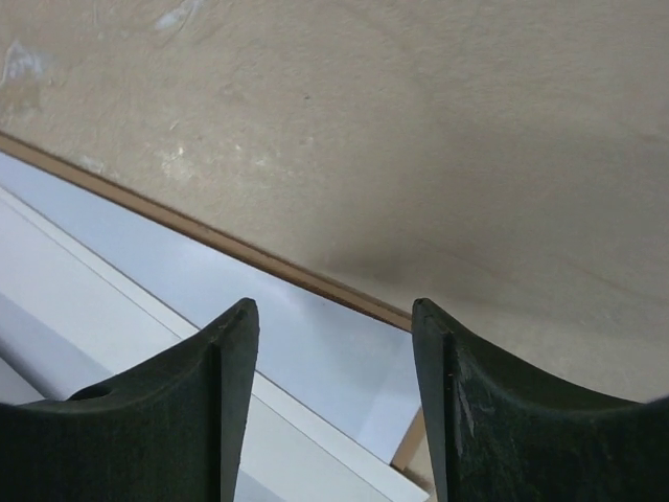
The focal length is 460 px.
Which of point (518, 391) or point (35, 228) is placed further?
point (35, 228)

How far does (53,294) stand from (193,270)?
0.076m

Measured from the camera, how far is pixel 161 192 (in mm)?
176

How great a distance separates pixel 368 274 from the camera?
16.5 cm

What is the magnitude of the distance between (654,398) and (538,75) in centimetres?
11.6

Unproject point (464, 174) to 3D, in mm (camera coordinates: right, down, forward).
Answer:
(42, -25, 147)

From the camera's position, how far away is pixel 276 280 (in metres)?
0.173

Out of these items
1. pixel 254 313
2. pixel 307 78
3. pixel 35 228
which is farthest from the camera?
pixel 35 228

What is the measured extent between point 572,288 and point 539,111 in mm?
58

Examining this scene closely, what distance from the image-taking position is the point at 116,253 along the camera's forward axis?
18.8 centimetres

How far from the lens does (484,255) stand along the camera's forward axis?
15.3 cm

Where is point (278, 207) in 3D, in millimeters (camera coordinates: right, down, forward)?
(-20, -16, 166)

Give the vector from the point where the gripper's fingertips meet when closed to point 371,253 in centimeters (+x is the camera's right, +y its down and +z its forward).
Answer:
(1.3, -1.7, 1.3)

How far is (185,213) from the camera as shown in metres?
0.176

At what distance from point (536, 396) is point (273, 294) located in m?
0.120

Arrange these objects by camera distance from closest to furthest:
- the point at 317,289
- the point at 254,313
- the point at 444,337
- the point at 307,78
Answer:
the point at 444,337
the point at 254,313
the point at 307,78
the point at 317,289

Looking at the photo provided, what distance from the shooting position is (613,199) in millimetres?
138

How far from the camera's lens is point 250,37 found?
0.151 metres

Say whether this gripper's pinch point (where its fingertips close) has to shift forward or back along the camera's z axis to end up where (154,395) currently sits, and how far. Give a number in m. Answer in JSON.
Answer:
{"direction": "back", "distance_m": 0.080}

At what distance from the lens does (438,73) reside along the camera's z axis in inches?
5.51

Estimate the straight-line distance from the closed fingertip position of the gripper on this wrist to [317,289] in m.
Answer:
0.023

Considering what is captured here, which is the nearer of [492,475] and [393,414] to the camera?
[492,475]

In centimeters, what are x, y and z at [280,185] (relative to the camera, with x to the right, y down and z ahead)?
(-1.9, -2.3, 16.3)

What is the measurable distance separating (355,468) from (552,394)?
142 millimetres

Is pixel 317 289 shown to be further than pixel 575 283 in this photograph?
Yes

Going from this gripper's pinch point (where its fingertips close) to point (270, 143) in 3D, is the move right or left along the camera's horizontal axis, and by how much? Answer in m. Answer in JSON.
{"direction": "left", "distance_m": 0.023}

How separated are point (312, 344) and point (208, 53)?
4.38 inches
